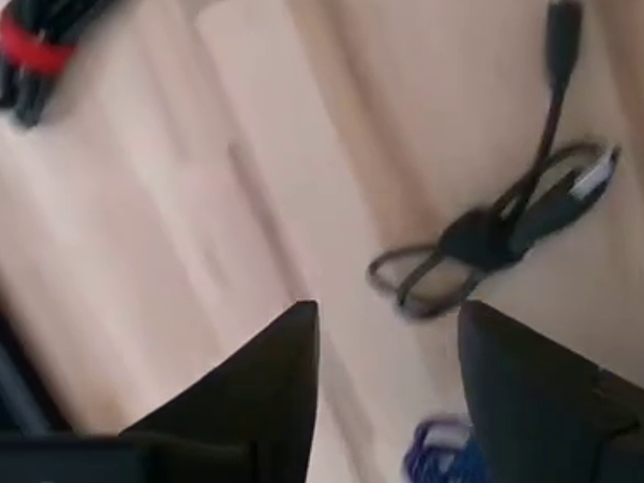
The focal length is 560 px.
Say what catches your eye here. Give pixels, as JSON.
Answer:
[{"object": "red tie", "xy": [35, 47]}, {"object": "bundled black cable", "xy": [500, 228]}]

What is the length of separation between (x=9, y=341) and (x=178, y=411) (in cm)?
38.5

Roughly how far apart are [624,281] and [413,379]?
0.098 meters

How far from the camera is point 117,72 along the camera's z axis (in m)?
0.251

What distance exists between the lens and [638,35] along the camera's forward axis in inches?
6.00

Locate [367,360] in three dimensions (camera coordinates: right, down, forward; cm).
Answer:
(2.1, 5.4, 25.1)

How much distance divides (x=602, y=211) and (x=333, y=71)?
10.4cm

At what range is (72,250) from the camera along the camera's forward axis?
322 millimetres

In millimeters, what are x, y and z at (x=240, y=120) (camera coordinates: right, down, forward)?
(-33, -50, 229)

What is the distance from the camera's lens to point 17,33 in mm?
233

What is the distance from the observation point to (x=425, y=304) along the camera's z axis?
21.9 centimetres

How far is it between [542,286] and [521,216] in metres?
0.036

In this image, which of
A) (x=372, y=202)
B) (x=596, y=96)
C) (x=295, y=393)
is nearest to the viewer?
(x=295, y=393)

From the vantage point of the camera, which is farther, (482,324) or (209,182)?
(209,182)

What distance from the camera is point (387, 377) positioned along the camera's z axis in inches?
9.82

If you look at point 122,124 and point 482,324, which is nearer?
point 482,324

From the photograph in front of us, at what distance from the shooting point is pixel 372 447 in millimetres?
273

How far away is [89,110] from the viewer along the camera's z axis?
26.8 centimetres
